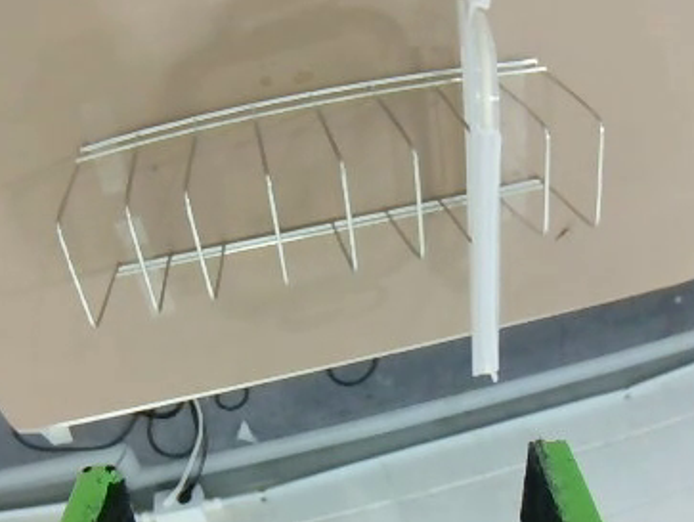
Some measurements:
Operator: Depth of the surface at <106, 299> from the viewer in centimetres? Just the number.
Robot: 47.2
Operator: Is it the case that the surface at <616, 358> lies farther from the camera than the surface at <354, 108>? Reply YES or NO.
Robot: YES
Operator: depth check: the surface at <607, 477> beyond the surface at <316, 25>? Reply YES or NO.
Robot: YES
